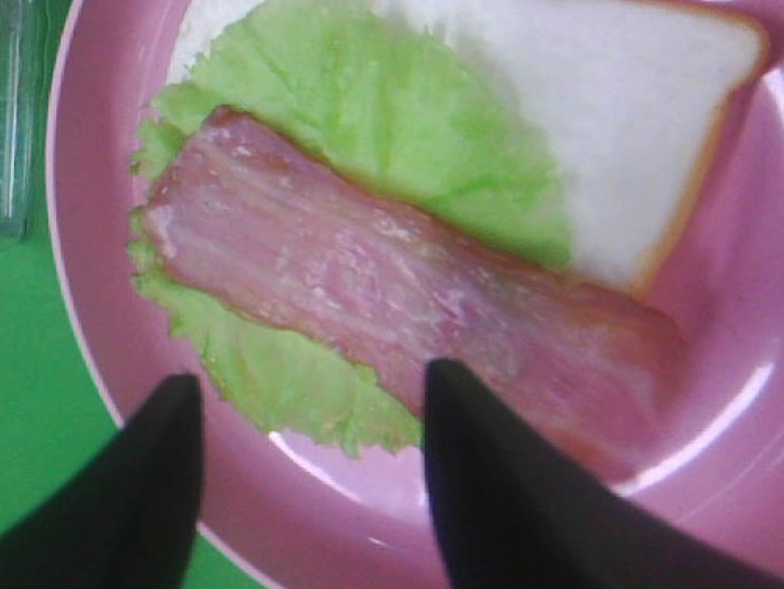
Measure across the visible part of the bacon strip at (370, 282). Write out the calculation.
True size ~ 13.0 cm
Edge pixels: (157, 181), (659, 420)
Size in the image = sqrt((659 - 157)**2 + (420 - 181)**2) = 556 px
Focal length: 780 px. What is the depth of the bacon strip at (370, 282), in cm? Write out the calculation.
Depth = focal length * true size / size in the image = 780 * 13.0 / 556 = 18.2 cm
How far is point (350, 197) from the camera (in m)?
0.179
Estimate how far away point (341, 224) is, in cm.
18.2
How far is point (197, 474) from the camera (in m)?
0.114
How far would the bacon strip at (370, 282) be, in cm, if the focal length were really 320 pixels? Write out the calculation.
Depth = focal length * true size / size in the image = 320 * 13.0 / 556 = 7.5 cm
